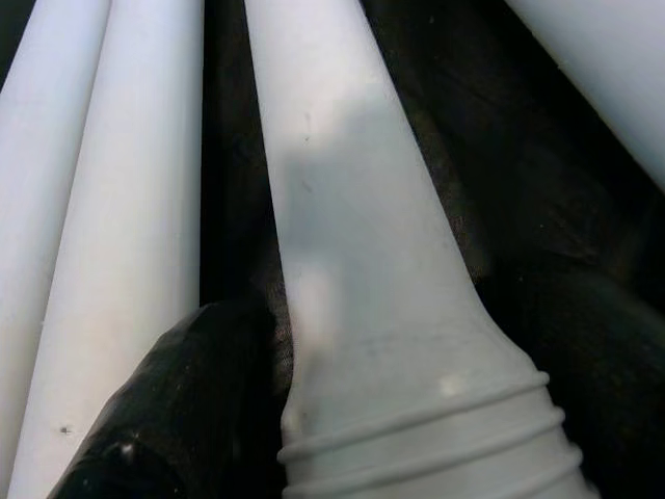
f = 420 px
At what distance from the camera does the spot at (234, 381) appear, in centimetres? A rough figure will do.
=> 7
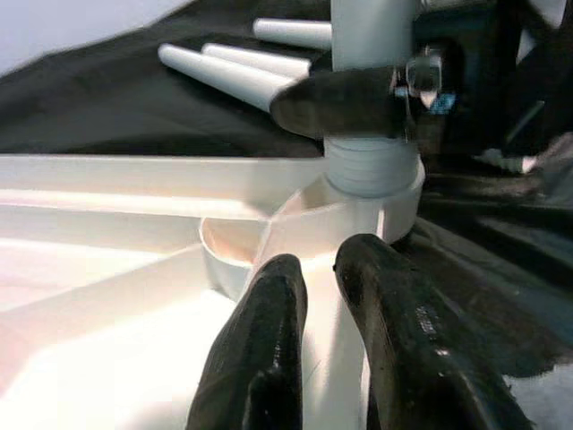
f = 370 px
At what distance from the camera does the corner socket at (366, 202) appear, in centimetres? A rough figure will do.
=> 17
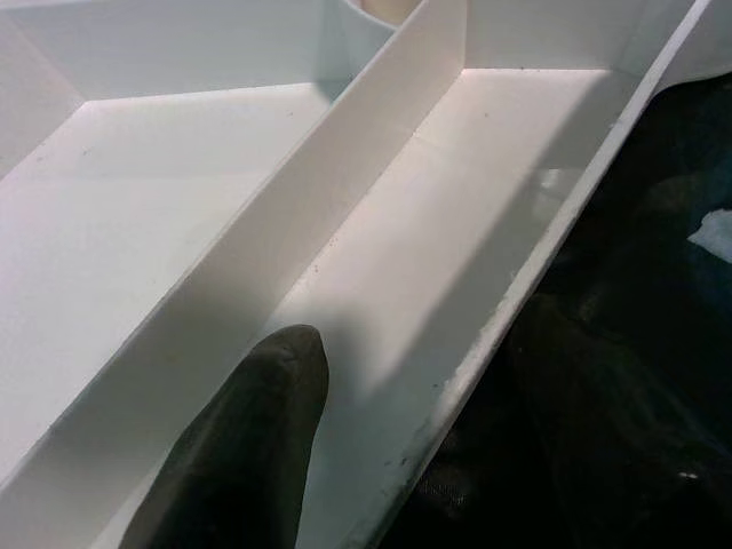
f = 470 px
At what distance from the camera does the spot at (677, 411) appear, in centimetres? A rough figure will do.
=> 6
